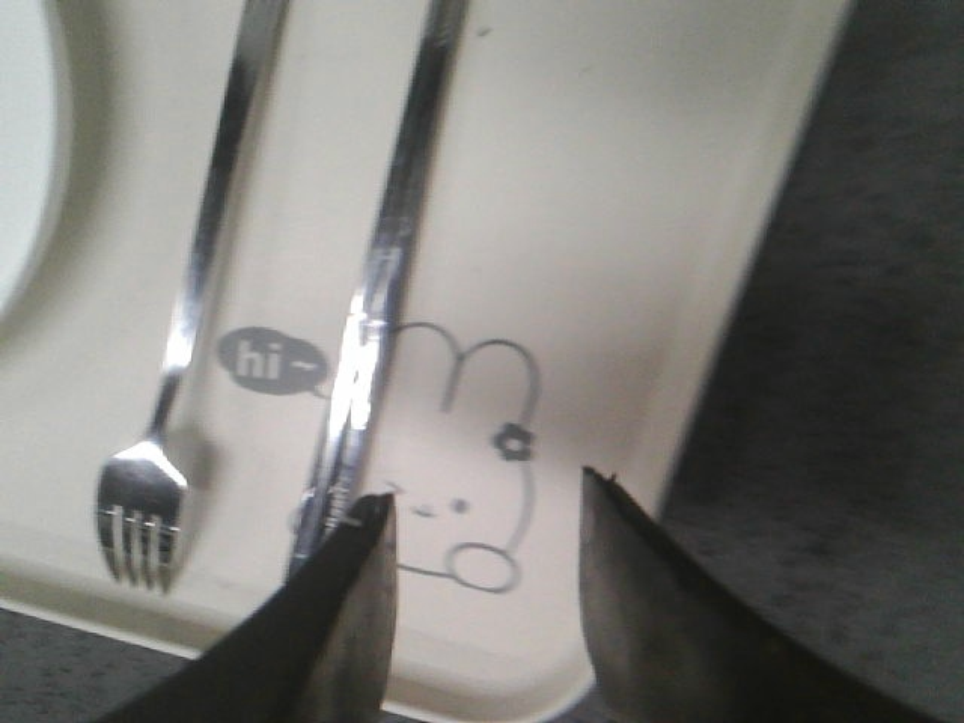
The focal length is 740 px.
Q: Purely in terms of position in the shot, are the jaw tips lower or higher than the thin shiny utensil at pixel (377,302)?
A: Lower
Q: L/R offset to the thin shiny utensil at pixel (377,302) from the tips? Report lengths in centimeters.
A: Left: 3.1 centimeters
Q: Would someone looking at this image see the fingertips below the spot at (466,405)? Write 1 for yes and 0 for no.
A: 1
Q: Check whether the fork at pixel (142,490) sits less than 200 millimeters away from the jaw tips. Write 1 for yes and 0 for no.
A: 1
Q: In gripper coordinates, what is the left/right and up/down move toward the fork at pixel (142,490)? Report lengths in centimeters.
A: Left: 9.3 centimeters, then down: 3.6 centimeters
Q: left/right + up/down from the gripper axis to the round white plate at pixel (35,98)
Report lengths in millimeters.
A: Left: 116 millimeters, then up: 63 millimeters
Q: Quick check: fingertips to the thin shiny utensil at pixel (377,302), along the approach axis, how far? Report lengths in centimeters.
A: ~9.6 centimeters
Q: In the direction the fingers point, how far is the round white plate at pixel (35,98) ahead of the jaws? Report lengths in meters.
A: ~0.100 meters
